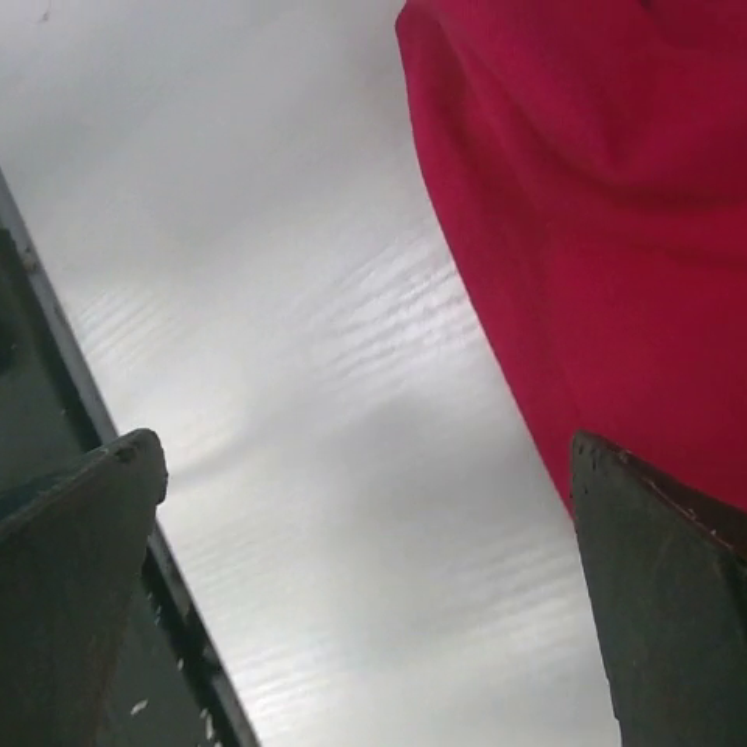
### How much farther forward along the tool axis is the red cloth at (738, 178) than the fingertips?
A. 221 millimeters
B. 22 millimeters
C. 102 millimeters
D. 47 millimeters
D

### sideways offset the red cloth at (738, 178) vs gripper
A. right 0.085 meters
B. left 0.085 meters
A

